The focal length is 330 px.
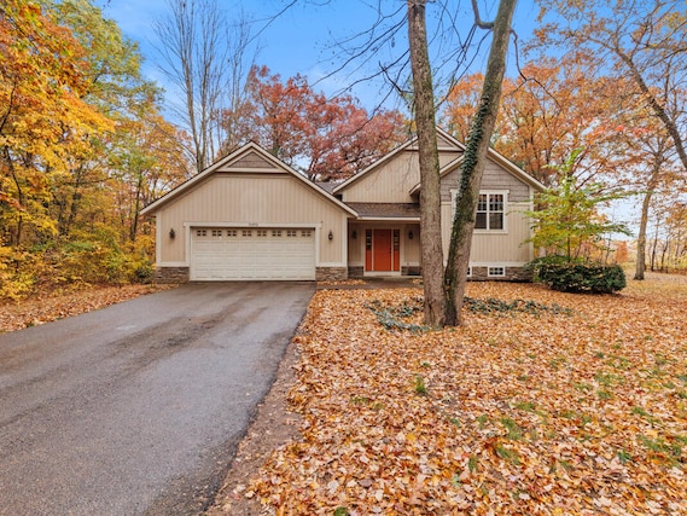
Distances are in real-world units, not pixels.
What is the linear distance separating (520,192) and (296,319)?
421 inches

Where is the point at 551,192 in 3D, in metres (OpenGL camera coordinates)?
(7.19, 2.26, -11.21)

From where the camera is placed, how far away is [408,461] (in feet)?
8.00

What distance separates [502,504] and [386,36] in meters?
6.68

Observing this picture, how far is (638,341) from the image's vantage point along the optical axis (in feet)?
17.5

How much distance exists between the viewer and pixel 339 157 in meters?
22.1

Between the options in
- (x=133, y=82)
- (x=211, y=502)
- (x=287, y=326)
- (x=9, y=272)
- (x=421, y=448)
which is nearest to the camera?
(x=211, y=502)

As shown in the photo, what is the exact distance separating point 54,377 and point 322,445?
136 inches

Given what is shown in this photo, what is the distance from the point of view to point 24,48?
5475 millimetres

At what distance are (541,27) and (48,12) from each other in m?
13.7

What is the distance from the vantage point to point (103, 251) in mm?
12730

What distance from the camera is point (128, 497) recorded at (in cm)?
214

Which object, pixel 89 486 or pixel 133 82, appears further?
pixel 133 82

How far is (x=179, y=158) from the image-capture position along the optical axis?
1798 centimetres

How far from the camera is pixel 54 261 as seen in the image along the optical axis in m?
11.7

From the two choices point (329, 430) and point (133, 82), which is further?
point (133, 82)

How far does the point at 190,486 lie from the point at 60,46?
7.54m

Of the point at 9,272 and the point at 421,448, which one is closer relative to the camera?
the point at 421,448

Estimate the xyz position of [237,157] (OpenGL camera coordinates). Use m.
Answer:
(-3.83, 3.63, -12.16)

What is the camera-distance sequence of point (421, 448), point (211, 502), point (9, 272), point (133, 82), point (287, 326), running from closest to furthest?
point (211, 502), point (421, 448), point (287, 326), point (9, 272), point (133, 82)

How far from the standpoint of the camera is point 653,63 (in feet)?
25.6

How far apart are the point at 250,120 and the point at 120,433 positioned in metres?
19.9

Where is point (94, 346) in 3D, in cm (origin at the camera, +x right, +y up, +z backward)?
(-373, -133, -513)
